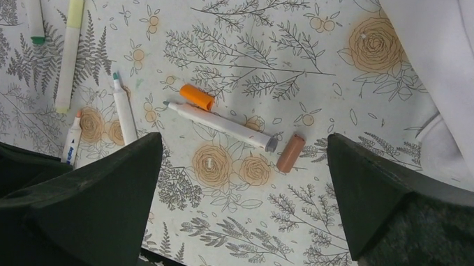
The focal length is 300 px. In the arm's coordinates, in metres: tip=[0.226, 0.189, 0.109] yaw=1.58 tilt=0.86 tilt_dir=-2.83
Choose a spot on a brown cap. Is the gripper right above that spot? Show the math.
Brown cap: pixel (290, 152)
Going straight down, the gripper lands at: (288, 115)
Gap right in the picture ~ 0.004 m
Gap up in the picture ~ -0.029 m
Picture right, in the arm's axes = (cos(yaw), sin(yaw)) = (cos(1.58), sin(1.58)) = (-0.009, 1.000)
Picture up, in the arm's axes = (-sin(yaw), cos(yaw)) = (-1.000, -0.009)
Move = gap right * picture right + gap up * picture up = 0.004 * (-0.009, 1.000) + (-0.029) * (-1.000, -0.009) = (0.029, 0.004) m
Goal = tip + move = (0.226, 0.189) + (0.029, 0.004) = (0.255, 0.193) m
Length of the move = sqrt(0.029**2 + 0.004**2) = 0.029 m
Lined up (within 0.02 m)? 0.029 >= 0.02, so no
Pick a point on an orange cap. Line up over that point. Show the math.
Orange cap: pixel (197, 97)
Going straight down, the gripper lands at: (288, 115)
Gap right in the picture ~ -0.080 m
Gap up in the picture ~ 0.015 m
Picture right, in the arm's axes = (cos(yaw), sin(yaw)) = (cos(1.58), sin(1.58)) = (-0.009, 1.000)
Picture up, in the arm's axes = (-sin(yaw), cos(yaw)) = (-1.000, -0.009)
Move = gap right * picture right + gap up * picture up = -0.080 * (-0.009, 1.000) + 0.015 * (-1.000, -0.009) = (-0.014, -0.080) m
Goal = tip + move = (0.226, 0.189) + (-0.014, -0.080) = (0.212, 0.109) m
Length of the move = sqrt((-0.014)**2 + (-0.080)**2) = 0.081 m
Lined up before moving (within 0.02 m)? 0.081 >= 0.02, so no
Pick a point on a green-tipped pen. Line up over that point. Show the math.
Green-tipped pen: pixel (123, 115)
Going straight down, the gripper lands at: (288, 115)
Gap right in the picture ~ -0.160 m
Gap up in the picture ~ -0.005 m
Picture right, in the arm's axes = (cos(yaw), sin(yaw)) = (cos(1.58), sin(1.58)) = (-0.009, 1.000)
Picture up, in the arm's axes = (-sin(yaw), cos(yaw)) = (-1.000, -0.009)
Move = gap right * picture right + gap up * picture up = -0.160 * (-0.009, 1.000) + (-0.005) * (-1.000, -0.009) = (0.006, -0.160) m
Goal = tip + move = (0.226, 0.189) + (0.006, -0.160) = (0.232, 0.029) m
Length of the move = sqrt(0.006**2 + (-0.160)**2) = 0.160 m
Lined up before moving (within 0.02 m)? 0.160 >= 0.02, so no
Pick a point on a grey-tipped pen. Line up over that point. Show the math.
Grey-tipped pen: pixel (223, 126)
Going straight down, the gripper lands at: (288, 115)
Gap right in the picture ~ -0.054 m
Gap up in the picture ~ -0.010 m
Picture right, in the arm's axes = (cos(yaw), sin(yaw)) = (cos(1.58), sin(1.58)) = (-0.009, 1.000)
Picture up, in the arm's axes = (-sin(yaw), cos(yaw)) = (-1.000, -0.009)
Move = gap right * picture right + gap up * picture up = -0.054 * (-0.009, 1.000) + (-0.010) * (-1.000, -0.009) = (0.010, -0.054) m
Goal = tip + move = (0.226, 0.189) + (0.010, -0.054) = (0.236, 0.135) m
Length of the move = sqrt(0.010**2 + (-0.054)**2) = 0.055 m
Lined up before moving (within 0.02 m)? 0.055 >= 0.02, so no
